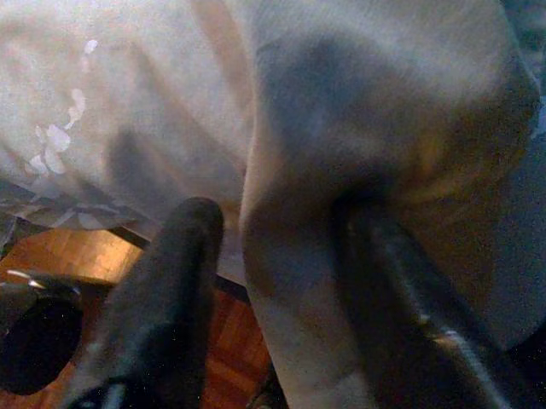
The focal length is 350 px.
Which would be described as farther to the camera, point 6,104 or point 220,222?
point 6,104

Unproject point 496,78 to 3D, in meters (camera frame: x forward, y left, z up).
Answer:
(0.071, -0.047, 0.026)

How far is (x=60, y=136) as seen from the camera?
0.12m

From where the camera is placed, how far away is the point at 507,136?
79mm

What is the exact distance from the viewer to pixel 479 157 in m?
0.08

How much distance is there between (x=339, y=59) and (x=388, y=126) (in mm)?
19

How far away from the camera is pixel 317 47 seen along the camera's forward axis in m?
0.07

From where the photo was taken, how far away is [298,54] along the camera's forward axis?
0.07 metres

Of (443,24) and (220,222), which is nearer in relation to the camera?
(443,24)

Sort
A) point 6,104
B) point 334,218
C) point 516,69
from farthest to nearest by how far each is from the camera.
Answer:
1. point 6,104
2. point 334,218
3. point 516,69

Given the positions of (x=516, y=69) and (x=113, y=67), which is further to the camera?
(x=113, y=67)

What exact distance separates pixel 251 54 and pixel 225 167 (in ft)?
0.10

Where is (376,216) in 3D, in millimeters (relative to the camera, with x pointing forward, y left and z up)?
(80, -25, -3)

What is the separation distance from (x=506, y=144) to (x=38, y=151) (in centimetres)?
15.8

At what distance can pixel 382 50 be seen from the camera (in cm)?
7.1

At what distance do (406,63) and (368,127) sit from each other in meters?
0.01

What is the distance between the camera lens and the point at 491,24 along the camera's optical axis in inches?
2.75

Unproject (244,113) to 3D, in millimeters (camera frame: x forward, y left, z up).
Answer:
(78, 6, 20)

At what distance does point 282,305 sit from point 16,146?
0.413 ft

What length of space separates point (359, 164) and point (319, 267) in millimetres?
34

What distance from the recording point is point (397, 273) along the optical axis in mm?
64

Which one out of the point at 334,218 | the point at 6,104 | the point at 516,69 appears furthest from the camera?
the point at 6,104

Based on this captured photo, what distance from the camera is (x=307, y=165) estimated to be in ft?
0.26
